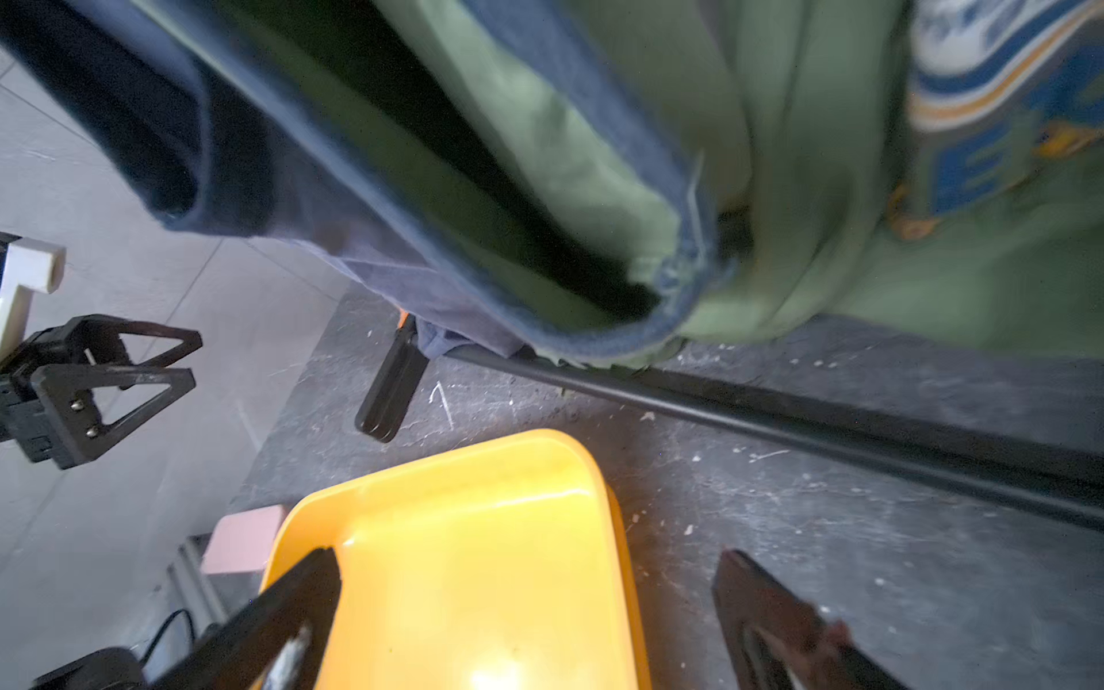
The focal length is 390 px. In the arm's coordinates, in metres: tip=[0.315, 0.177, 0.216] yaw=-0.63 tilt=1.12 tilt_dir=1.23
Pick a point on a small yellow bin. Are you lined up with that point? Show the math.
Small yellow bin: at (477, 540)
Spot straight below the gripper: (697, 600)
Gap right in the picture ≈ -0.176 m
Gap up in the picture ≈ 0.043 m
Picture right, in the arm's axes = (cos(yaw), sin(yaw)) = (cos(-0.63), sin(-0.63)) = (0.808, -0.589)
Picture up, in the arm's axes = (-sin(yaw), cos(yaw)) = (0.589, 0.808)
Move = gap right × picture right + gap up × picture up = -0.176 × (0.808, -0.589) + 0.043 × (0.589, 0.808) = (-0.117, 0.138) m
New position = tip + move = (0.315, 0.177) + (-0.117, 0.138) = (0.198, 0.315) m
Length of the move = √((-0.117)² + 0.138²) = 0.181 m
Lined up (within 0.02 m)? 0.181 ≥ 0.02, so no
